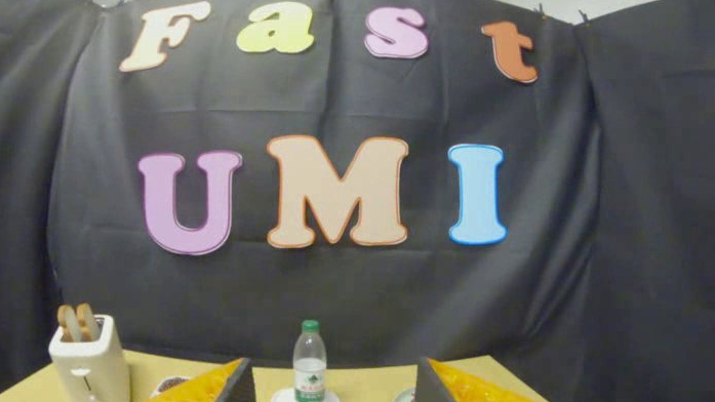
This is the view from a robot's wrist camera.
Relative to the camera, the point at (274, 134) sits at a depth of 81 centimeters.
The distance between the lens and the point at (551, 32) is 91 centimeters.
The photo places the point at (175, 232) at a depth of 77 centimeters.
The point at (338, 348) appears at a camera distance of 79 centimeters.
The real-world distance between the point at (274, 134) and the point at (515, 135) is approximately 66 centimeters.
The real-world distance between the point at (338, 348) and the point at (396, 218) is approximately 41 centimeters.
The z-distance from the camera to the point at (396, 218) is 83 centimeters.
